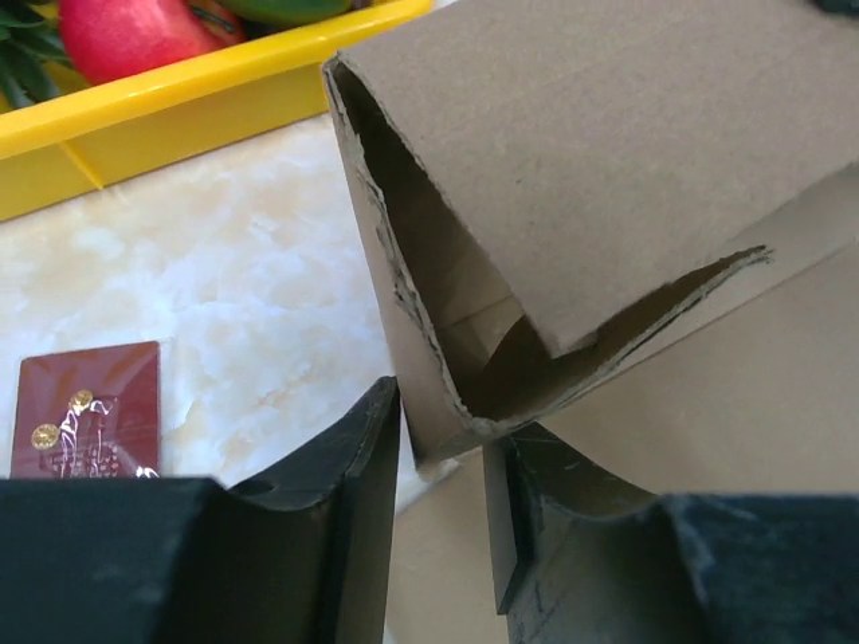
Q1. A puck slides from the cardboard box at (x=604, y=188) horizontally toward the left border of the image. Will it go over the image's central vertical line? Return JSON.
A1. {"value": "yes"}

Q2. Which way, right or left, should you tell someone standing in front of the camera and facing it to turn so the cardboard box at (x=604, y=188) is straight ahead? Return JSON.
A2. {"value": "left"}

